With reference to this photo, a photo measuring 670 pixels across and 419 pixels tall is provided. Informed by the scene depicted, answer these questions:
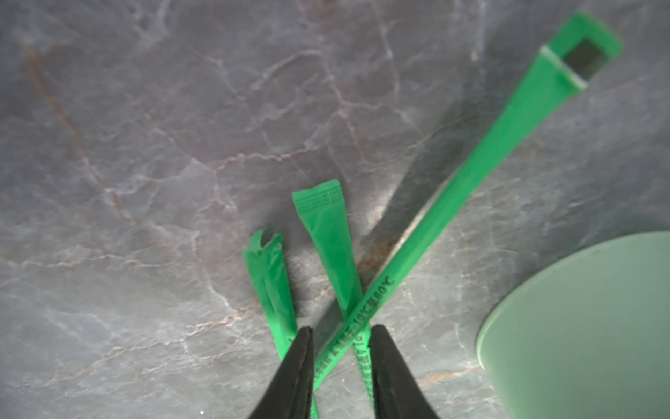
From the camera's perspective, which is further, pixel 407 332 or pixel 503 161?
pixel 407 332

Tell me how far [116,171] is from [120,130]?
12 millimetres

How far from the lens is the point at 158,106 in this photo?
0.194 feet

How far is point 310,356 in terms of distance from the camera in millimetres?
85

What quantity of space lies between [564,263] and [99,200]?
0.537 ft

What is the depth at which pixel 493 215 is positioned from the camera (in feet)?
0.27

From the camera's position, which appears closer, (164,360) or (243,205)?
(243,205)

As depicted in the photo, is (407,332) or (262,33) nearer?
(262,33)

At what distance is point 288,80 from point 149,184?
51 mm

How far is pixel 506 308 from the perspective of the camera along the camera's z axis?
0.10 m

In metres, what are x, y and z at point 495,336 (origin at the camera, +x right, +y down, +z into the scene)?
(0.072, 0.055, 0.108)

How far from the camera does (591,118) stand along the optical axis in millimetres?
66

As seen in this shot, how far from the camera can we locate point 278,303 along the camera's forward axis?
0.09m

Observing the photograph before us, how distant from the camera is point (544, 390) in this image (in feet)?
0.28

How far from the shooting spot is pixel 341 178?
0.07 m

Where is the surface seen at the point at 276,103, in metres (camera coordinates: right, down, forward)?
(-0.016, -0.025, 0.060)

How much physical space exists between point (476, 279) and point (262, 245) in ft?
0.28

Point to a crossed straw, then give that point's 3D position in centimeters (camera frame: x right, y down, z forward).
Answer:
(452, 203), at (3.5, -0.1, 7.2)
